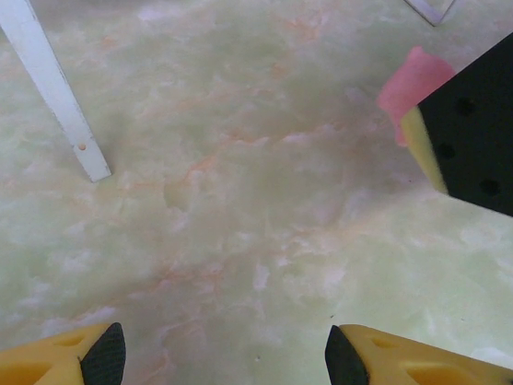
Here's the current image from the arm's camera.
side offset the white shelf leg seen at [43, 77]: 7.1 cm left
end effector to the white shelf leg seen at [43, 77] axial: 7.3 cm
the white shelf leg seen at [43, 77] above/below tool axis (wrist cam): 4.8 cm up
